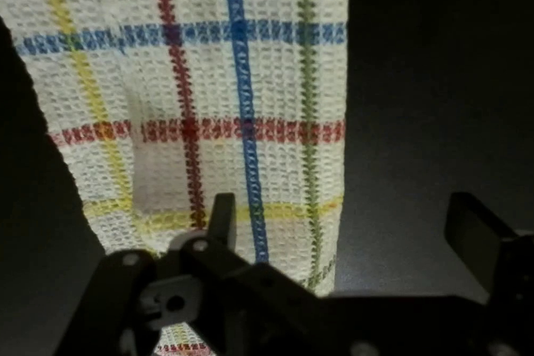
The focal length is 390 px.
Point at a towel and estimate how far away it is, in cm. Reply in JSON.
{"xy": [274, 87], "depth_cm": 17.3}
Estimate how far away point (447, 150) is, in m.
0.20
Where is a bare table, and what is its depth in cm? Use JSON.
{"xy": [433, 113], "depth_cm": 19.3}
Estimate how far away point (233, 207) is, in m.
0.15
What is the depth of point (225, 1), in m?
0.16
